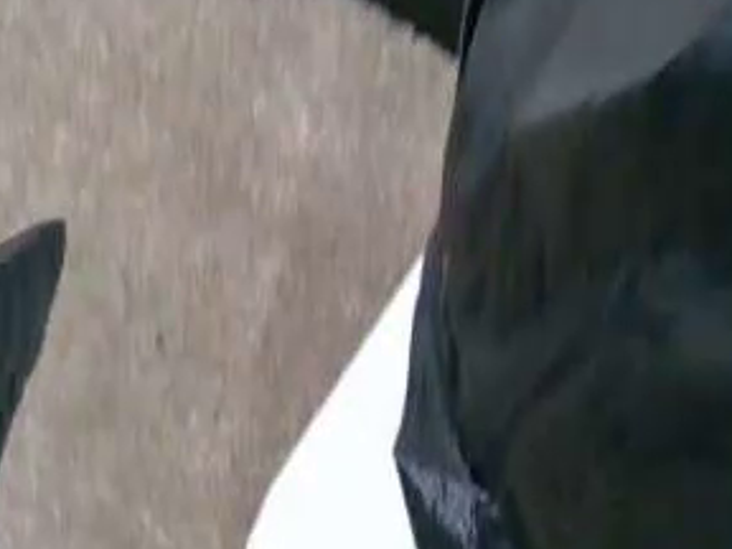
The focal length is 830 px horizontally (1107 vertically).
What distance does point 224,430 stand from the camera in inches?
15.43

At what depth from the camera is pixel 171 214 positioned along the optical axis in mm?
418

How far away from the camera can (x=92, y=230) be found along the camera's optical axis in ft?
1.300

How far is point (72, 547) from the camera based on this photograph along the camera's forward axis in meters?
0.346

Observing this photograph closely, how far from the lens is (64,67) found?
0.417 metres

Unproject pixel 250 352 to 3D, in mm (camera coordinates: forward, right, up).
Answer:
(413, -59, -30)

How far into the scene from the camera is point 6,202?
0.382m

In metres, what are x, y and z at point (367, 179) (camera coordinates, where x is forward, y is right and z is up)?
(0.476, 0.000, 0.041)

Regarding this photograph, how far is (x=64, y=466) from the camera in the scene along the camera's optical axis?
0.355 m

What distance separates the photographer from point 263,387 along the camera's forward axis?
1.341 feet

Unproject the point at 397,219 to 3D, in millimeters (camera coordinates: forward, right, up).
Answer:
(478, 17, 23)

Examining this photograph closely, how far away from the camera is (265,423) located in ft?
1.319
